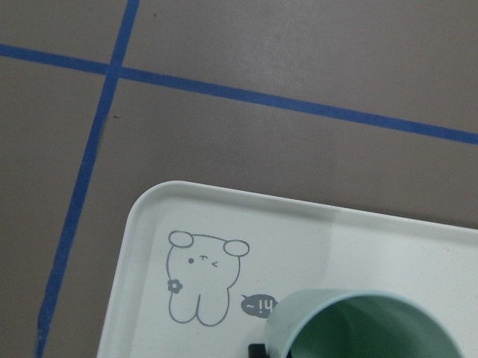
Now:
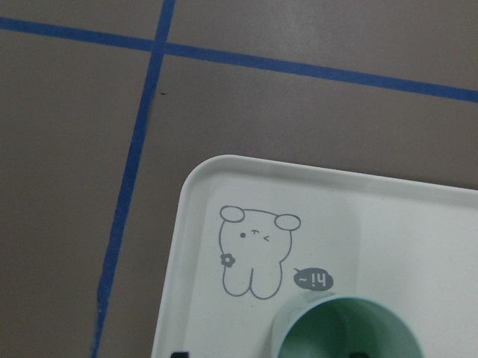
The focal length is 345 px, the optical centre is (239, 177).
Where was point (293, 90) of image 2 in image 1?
[246, 117]
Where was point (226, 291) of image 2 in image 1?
[172, 318]
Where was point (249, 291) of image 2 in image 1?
[195, 317]
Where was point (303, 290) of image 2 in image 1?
[250, 317]
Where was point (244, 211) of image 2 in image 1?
[193, 236]
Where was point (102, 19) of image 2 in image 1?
[58, 40]
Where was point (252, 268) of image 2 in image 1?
[200, 294]
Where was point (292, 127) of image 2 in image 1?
[244, 154]
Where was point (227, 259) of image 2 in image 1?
[174, 285]
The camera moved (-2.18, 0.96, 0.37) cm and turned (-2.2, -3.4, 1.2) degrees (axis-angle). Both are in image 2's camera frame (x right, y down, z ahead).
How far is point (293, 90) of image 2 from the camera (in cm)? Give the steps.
Match in image 1: (246, 117)
Lens distortion: small
Corrected for the turn = (246, 117) rotated by (2.2, 3.4, -1.2) degrees = (265, 103)
Parallax in x = 265 - 293 = -28 px
Pixels from centre = 265 - 239 = 26 px
Depth = (focal length * move right - pixels from centre * move ahead) / parallax = (345 * (-2.18) - 26 * 0.37) / (-28) = (-752.1 - 9.62) / (-28) = -761.72 / (-28) = 27.2 cm
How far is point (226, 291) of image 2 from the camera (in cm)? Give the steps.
Match in image 1: (172, 318)
Lens distortion: small
Corrected for the turn = (172, 318) rotated by (2.2, 3.4, -1.2) degrees = (197, 303)
Parallax in x = 197 - 226 = -29 px
Pixels from centre = 197 - 239 = -42 px
Depth = (focal length * move right - pixels from centre * move ahead) / parallax = (345 * (-2.18) - (-42) * 0.37) / (-29) = (-752.1 - (-15.54)) / (-29) = -736.56 / (-29) = 25.4 cm
